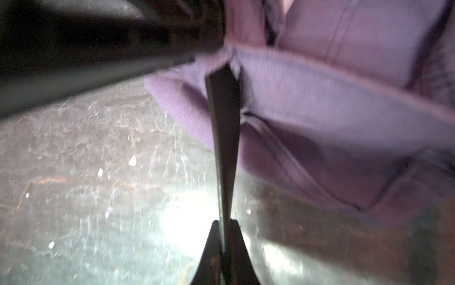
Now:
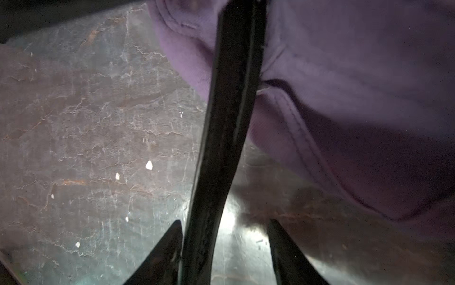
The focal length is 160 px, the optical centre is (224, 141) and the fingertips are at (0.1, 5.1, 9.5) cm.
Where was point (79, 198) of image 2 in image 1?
[57, 196]
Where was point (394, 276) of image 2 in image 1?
[338, 248]
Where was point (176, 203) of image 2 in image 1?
[157, 196]
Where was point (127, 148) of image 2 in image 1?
[112, 145]
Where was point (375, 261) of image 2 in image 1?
[324, 237]
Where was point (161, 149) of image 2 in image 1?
[145, 145]
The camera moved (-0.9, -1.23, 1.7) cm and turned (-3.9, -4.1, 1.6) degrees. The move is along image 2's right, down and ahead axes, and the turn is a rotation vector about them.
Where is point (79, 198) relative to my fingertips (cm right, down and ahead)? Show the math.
In image 1: (57, 196)
Lens distortion: small
With the camera's turn undone = (57, 196) rotated by (3.9, 4.1, -1.6) degrees = (84, 185)
Shift in y = 185 − 198 = -13 px
Pixels from centre = 185 − 141 = 44 px
Depth = (focal length × move down − pixels from centre × move ahead) / shift = (160 × (-1.23) − 44 × 1.7) / (-13) = (-196.8 − 74.8) / (-13) = -271.6 / (-13) = 20.9 cm
Right of the camera ≈ -19.1 cm
Down from the camera ≈ 7.0 cm
Offset = (right, down, depth) − fingertips = (-19.1, 7.0, 20.9) − (0.1, 5.1, 9.5) = (-19.2, 1.9, 11.4) cm
Between the fingers? no
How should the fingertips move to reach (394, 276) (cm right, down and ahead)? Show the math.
In image 1: (338, 248)
Lens distortion: small
With the camera's turn undone = (338, 248) rotated by (3.9, 4.1, -1.6) degrees = (354, 235)
Shift in y = 235 − 276 = -41 px
Pixels from centre = 235 − 141 = 94 px
Depth = (focal length × move down − pixels from centre × move ahead) / shift = (160 × (-1.23) − 94 × 1.7) / (-41) = (-196.8 − 159.8) / (-41) = -356.6 / (-41) = 8.7 cm
Right of the camera ≈ 9.3 cm
Down from the camera ≈ 6.9 cm
Offset = (right, down, depth) − fingertips = (9.3, 6.9, 8.7) − (0.1, 5.1, 9.5) = (9.2, 1.8, -0.8) cm
Between the fingers? no
